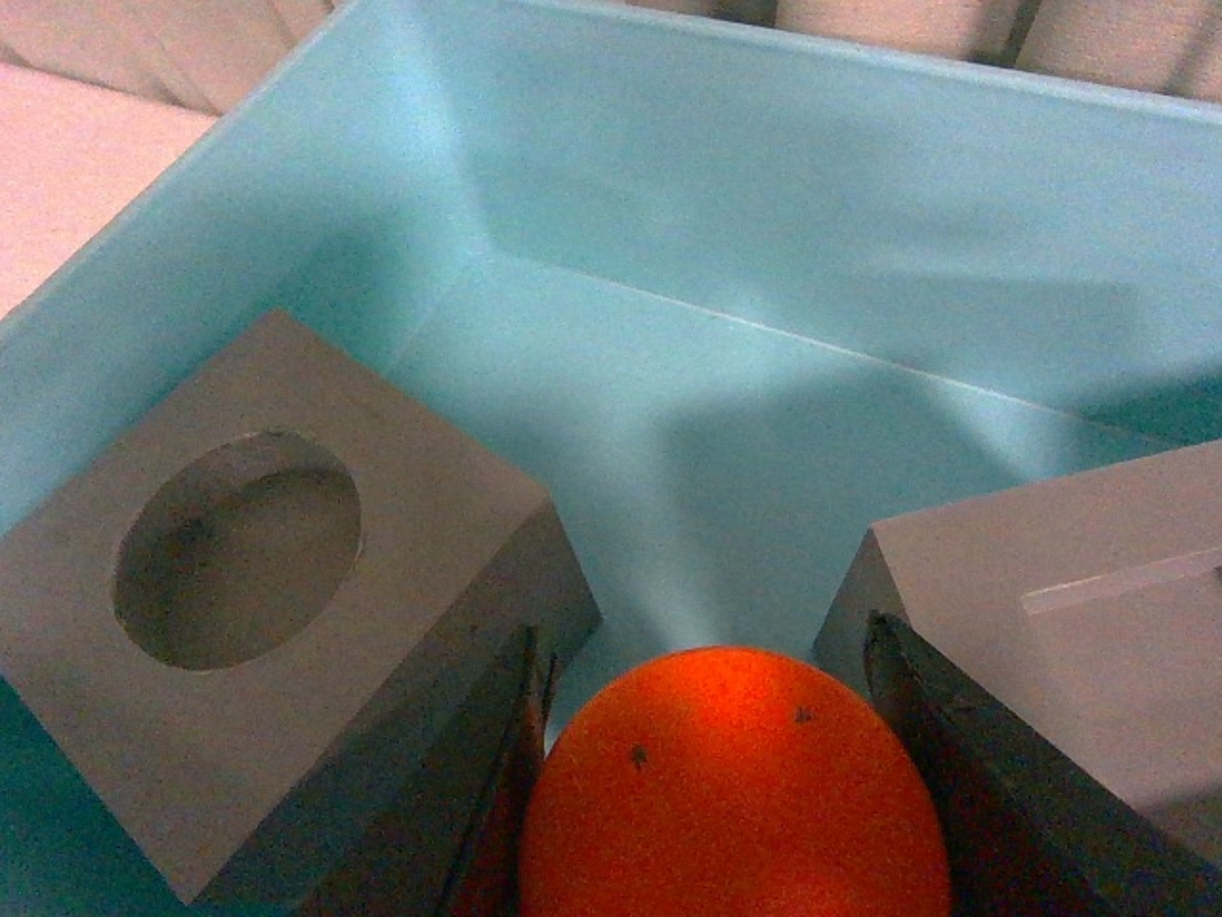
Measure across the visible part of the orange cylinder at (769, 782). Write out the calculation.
Physical size ≈ 4.1 cm
Edges: (537, 782), (923, 782)
Size in the image = 923 - 537 = 386 px
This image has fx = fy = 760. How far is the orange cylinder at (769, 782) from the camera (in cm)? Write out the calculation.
Distance = focal length × physical size / size in the image = 760 × 4.1 / 386 = 8.1 cm
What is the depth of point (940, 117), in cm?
18.2
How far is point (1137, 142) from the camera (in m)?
0.168
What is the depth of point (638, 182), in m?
0.242
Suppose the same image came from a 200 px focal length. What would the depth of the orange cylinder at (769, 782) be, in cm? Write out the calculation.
Distance = focal length × physical size / size in the image = 200 × 4.1 / 386 = 2.1 cm
